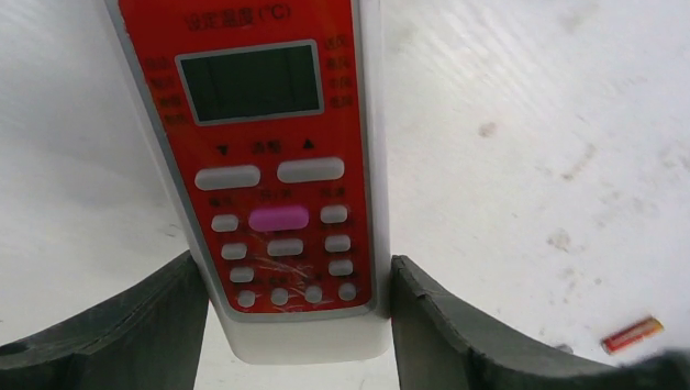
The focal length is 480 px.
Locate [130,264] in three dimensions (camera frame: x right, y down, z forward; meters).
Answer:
(-0.081, 0.026, 0.173)

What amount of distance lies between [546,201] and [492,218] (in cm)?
2.8

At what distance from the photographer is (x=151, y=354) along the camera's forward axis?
0.299ft

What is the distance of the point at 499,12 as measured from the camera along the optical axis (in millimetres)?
161

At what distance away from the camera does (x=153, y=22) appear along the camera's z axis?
84 millimetres

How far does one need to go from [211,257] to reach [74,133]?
6.1 centimetres

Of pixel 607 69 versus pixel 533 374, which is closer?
pixel 533 374

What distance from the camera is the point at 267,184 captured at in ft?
0.35

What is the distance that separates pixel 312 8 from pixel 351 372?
232 millimetres

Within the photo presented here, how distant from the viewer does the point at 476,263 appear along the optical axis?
245 mm

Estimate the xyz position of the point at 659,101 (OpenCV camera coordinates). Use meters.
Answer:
(0.136, -0.040, 0.214)

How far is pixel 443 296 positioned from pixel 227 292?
0.06m

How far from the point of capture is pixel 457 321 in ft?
0.30

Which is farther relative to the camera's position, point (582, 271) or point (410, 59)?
point (582, 271)

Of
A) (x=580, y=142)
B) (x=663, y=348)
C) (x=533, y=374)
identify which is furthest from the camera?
(x=663, y=348)

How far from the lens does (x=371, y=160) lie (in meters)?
0.11

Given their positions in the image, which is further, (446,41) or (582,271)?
(582,271)

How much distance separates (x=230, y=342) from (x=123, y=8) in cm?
9.8

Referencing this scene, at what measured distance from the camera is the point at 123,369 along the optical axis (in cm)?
7.8

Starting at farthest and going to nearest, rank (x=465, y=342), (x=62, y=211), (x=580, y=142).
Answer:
(x=580, y=142) → (x=62, y=211) → (x=465, y=342)

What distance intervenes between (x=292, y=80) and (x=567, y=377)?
0.228ft

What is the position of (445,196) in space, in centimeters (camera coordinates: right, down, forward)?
(4.3, 0.1, 20.7)

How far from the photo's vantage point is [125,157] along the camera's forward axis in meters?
0.15
